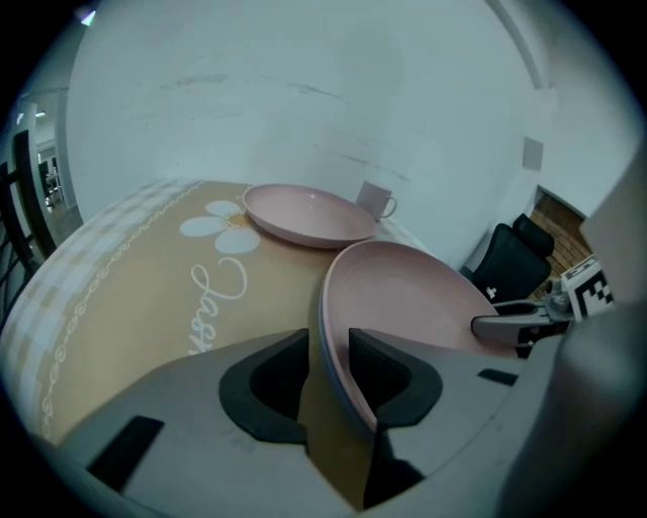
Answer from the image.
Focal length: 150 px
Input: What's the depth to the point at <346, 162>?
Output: 40.8 cm
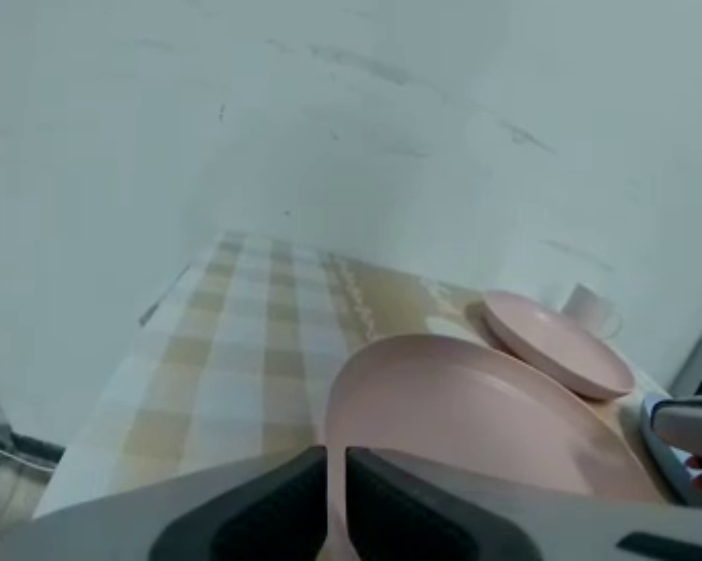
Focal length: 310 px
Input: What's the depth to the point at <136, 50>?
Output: 31.7 cm
